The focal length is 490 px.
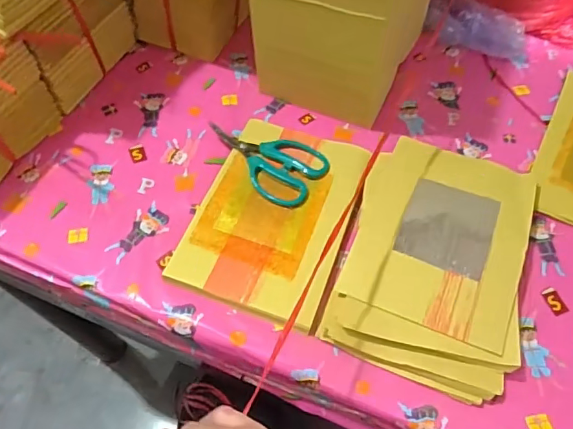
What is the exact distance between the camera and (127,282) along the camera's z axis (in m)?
0.51

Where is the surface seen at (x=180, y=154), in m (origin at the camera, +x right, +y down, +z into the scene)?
(-0.131, -0.074, 0.607)

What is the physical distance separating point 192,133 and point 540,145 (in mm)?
439

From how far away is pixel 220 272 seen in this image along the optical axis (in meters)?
0.51

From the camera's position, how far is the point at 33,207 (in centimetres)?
56.8

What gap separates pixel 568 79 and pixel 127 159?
0.60 metres

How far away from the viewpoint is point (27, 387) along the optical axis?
118.3cm

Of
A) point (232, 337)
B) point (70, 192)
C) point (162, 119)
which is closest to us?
point (232, 337)

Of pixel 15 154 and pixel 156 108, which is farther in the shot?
pixel 156 108

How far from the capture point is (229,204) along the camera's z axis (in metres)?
0.55

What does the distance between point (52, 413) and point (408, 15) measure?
3.766ft

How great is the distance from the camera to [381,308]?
0.47 meters

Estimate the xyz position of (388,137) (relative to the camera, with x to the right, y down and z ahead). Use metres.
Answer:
(0.131, -0.100, 0.633)

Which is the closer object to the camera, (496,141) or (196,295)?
(196,295)

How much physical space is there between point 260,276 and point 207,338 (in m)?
0.08

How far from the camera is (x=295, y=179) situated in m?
0.57

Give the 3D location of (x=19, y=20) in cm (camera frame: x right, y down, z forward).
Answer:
(-28.0, -20.3, 51.4)

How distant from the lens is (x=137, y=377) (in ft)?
3.97

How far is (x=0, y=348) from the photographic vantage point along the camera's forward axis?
3.944 ft

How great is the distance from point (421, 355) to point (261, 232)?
0.670ft

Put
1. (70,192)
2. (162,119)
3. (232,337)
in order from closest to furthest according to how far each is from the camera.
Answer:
(232,337) < (70,192) < (162,119)

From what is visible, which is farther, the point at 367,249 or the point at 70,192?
the point at 70,192

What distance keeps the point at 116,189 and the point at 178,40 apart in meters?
0.25
